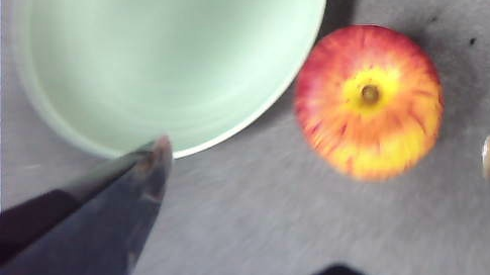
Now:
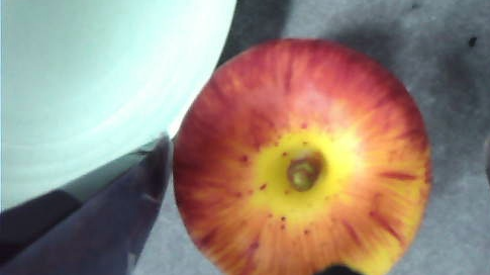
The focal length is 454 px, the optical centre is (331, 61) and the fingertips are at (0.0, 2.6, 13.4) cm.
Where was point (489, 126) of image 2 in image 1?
[484, 95]
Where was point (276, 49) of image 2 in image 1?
[355, 27]
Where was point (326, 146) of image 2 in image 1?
[383, 79]
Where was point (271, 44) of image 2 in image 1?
[351, 26]
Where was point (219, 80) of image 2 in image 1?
[324, 43]
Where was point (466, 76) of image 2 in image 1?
[468, 63]
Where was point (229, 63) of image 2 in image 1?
[329, 35]
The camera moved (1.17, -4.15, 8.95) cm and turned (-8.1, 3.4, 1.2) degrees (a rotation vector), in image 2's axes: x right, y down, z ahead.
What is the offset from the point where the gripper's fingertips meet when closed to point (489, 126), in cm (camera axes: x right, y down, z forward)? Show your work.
Same point in image 1: (484, 95)
Lens distortion: small
Without the rotation = (484, 95) rotated by (8.1, -3.4, -1.2) degrees = (455, 28)
Shift in y = 28 − 126 = -98 px
Pixels from centre = 28 − 61 = -33 px
Depth = (focal length × move down − pixels from centre × move ahead) / shift = (454 × (-4.15) − (-33) × 8.95) / (-98) = (-1884.1 − (-295.35)) / (-98) = -1588.75 / (-98) = 16.2 cm
Right of the camera = (x − centre x) × depth / focal length = (489 − 331) × 16.2 / 454 = 5.6 cm
Down from the camera = (y − centre y) × depth / focal length = (126 − 61) × 16.2 / 454 = 2.3 cm
Offset = (right, down, depth) − fingertips = (5.6, 2.3, 16.2) − (0.0, 2.6, 13.4) = (5.6, -0.3, 2.8) cm
Between the fingers? no
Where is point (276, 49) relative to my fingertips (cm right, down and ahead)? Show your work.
Same point in image 1: (355, 27)
Lens distortion: small
Without the rotation = (355, 27) rotated by (8.1, -3.4, -1.2) degrees = (327, -39)
Shift in y = -39 − 49 = -88 px
Pixels from centre = -39 − 61 = -100 px
Depth = (focal length × move down − pixels from centre × move ahead) / shift = (454 × (-4.15) − (-100) × 8.95) / (-88) = (-1884.1 − (-895)) / (-88) = -989.1 / (-88) = 11.2 cm
Right of the camera = (x − centre x) × depth / focal length = (276 − 331) × 11.2 / 454 = -1.4 cm
Down from the camera = (y − centre y) × depth / focal length = (49 − 61) × 11.2 / 454 = -0.3 cm
Offset = (right, down, depth) − fingertips = (-1.4, -0.3, 11.2) − (0.0, 2.6, 13.4) = (-1.4, -2.9, -2.2) cm
Between the fingers? no
